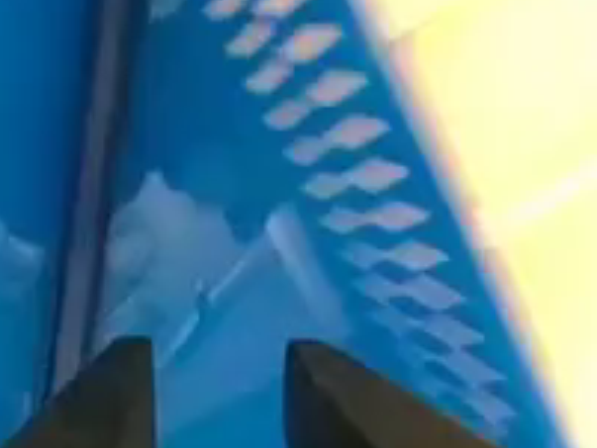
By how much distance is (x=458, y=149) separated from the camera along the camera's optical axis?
7.87 inches

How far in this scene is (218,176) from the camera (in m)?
0.185

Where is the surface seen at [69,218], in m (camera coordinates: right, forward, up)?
(-0.044, 0.179, 0.001)

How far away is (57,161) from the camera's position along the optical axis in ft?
0.582

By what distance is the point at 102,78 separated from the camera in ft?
0.559

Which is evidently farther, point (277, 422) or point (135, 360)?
point (277, 422)

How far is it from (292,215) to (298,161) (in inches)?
0.58

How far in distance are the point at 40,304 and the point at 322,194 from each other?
2.33 inches

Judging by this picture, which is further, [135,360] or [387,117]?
[387,117]

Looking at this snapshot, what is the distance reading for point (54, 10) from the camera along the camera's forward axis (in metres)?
0.169

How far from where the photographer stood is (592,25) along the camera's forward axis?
0.198 metres

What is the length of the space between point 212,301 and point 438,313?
0.050 metres

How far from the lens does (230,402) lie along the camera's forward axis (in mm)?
200

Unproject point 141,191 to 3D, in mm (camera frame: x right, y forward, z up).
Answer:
(-31, 183, 6)

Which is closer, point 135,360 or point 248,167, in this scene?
point 135,360

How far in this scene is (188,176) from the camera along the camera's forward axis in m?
0.184

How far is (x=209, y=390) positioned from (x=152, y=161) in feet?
0.163
